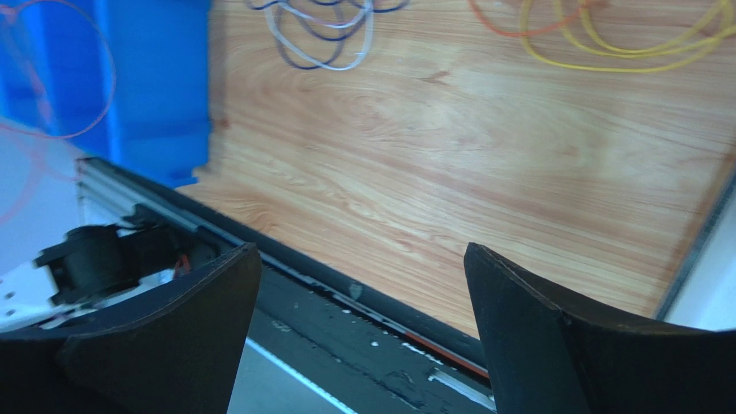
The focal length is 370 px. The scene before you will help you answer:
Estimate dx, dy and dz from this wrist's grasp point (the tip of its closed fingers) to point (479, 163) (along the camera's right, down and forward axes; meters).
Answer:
(0.090, -0.050, 0.135)

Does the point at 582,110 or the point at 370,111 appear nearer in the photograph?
the point at 582,110

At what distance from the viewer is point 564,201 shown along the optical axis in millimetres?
258

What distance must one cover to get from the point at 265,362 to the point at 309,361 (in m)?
0.085

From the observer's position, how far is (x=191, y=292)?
92 mm

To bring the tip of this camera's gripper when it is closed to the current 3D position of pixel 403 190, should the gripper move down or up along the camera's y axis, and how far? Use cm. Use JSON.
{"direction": "up", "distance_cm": 3.1}

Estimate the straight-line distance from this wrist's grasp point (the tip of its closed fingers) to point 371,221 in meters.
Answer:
0.202

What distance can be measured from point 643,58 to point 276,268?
392 millimetres

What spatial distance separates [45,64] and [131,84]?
0.142 m

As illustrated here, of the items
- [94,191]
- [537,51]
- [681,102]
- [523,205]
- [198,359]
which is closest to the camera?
[198,359]

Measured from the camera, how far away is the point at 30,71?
51.3 centimetres

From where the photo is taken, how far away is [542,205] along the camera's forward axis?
266 mm

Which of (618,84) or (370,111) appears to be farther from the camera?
(370,111)

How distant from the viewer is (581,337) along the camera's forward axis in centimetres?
6.7

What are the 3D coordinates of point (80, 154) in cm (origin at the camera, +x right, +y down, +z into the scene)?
(-52.2, -9.5, 67.7)

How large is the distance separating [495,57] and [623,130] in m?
0.096

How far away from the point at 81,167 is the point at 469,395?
74.3cm

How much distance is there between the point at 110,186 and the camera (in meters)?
0.626

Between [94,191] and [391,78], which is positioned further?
[94,191]

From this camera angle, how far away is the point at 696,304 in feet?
0.733

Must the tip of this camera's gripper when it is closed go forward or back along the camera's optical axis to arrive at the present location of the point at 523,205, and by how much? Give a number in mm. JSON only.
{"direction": "forward", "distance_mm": 124}

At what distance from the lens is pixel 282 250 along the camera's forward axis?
1.474 ft

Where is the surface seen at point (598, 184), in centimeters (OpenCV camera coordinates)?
(15.6, -1.4, 24.5)

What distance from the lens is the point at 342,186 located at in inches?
14.20

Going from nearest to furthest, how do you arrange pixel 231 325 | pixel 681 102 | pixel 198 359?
pixel 198 359 → pixel 231 325 → pixel 681 102

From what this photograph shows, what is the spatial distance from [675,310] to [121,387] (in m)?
0.283

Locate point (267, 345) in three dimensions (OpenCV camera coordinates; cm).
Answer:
(-12.2, 17.8, 47.1)
